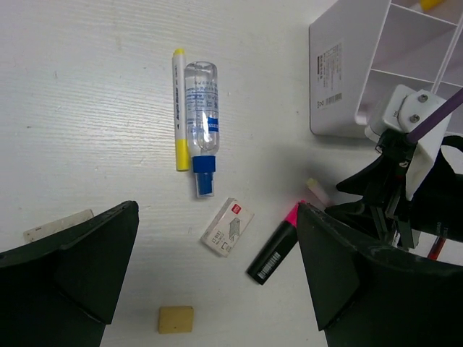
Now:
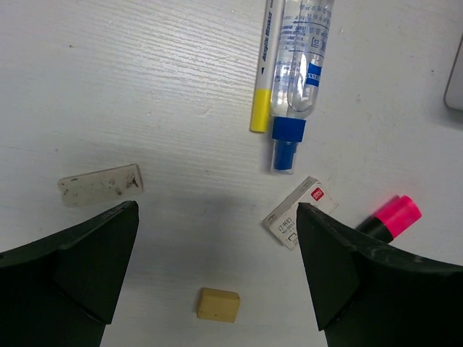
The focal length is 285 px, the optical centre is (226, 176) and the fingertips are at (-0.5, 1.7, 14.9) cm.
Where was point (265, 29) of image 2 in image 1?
[175, 99]
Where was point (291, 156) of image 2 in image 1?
[209, 183]
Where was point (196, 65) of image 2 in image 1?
[128, 129]
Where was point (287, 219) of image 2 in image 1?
[217, 232]
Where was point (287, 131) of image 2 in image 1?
[203, 165]
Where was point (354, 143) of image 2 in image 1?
[256, 168]
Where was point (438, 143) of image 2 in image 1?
[316, 159]
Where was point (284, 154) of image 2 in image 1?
[204, 182]
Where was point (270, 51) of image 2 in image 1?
[181, 113]
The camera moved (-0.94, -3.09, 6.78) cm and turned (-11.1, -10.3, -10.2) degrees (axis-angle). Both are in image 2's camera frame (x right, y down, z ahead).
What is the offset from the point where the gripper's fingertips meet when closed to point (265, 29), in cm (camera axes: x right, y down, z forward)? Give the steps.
In image 1: (175, 99)
Lens distortion: small
Without the rotation = (175, 99) rotated by (11.1, 10.3, 10.2) degrees = (245, 33)
Shift in x = 245 - 265 = -20 px
Pixels from centre = 245 - 226 = 19 px
Depth = (focal length * move right - pixels from centre * move ahead) / shift = (285 * (-0.94) - 19 * 6.78) / (-20) = (-267.9 - 128.82) / (-20) = -396.72 / (-20) = 19.8 cm
Right of the camera = (x - centre x) * depth / focal length = (265 - 226) * 19.8 / 285 = 2.7 cm
Down from the camera = (y - centre y) * depth / focal length = (29 - 176) * 19.8 / 285 = -10.2 cm
Offset = (right, down, depth) - fingertips = (2.7, -10.2, 19.8) - (-0.5, 1.7, 14.9) = (3.2, -11.9, 4.9) cm
Is that point where the fingertips would close? no
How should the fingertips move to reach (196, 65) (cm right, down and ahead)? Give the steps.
In image 1: (128, 129)
Lens distortion: small
Without the rotation = (128, 129) rotated by (11.1, 10.3, 10.2) degrees = (193, 60)
Shift in y = 60 - 65 = -5 px, too small to triangulate
Depth ≈ 20.1 cm
Right of the camera = (x - centre x) * depth / focal length = (196 - 226) * 20.1 / 285 = -2.1 cm
Down from the camera = (y - centre y) * depth / focal length = (65 - 176) * 20.1 / 285 = -7.8 cm
Offset = (right, down, depth) - fingertips = (-2.1, -7.8, 20.1) - (-0.5, 1.7, 14.9) = (-1.6, -9.5, 5.2) cm
Is that point where the fingertips would close? no
